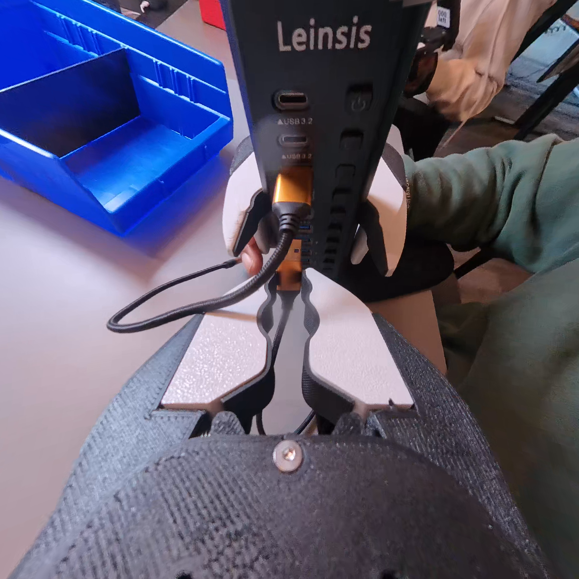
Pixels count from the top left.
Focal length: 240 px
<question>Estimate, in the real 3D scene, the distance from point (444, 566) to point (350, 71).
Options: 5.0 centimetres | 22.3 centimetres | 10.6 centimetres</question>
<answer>10.6 centimetres</answer>
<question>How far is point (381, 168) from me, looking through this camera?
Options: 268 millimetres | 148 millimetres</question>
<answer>148 millimetres</answer>
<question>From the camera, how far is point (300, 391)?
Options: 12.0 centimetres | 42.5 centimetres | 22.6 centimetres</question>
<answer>22.6 centimetres</answer>
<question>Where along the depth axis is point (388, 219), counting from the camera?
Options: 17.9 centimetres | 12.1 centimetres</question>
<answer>12.1 centimetres</answer>
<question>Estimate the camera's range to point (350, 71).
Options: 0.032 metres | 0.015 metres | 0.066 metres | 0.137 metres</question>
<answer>0.066 metres</answer>
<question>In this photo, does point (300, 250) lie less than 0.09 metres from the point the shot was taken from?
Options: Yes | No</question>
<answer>No</answer>
